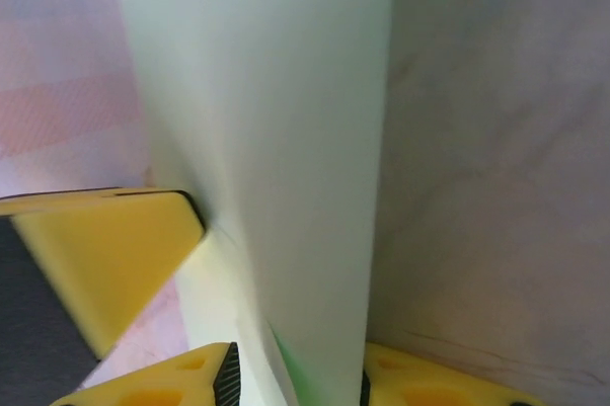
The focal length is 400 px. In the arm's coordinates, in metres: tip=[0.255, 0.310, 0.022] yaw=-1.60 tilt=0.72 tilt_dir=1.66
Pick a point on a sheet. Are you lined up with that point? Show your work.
Sheet: pixel (280, 140)
Going straight down, the gripper lands at: (300, 351)
Gap right in the image ≈ -0.010 m
Gap up in the image ≈ 0.049 m
Image right, in the arm's axes = (cos(yaw), sin(yaw)) = (cos(-1.60), sin(-1.60)) = (-0.029, -1.000)
Image up, in the arm's axes = (-sin(yaw), cos(yaw)) = (1.000, -0.029)
Move = gap right × image right + gap up × image up = -0.010 × (-0.029, -1.000) + 0.049 × (1.000, -0.029) = (0.049, 0.009) m
New position = tip + move = (0.255, 0.310) + (0.049, 0.009) = (0.304, 0.319) m
Length of the move = √(0.049² + 0.009²) = 0.050 m
Lined up (within 0.02 m)? 0.050 ≥ 0.02, so no
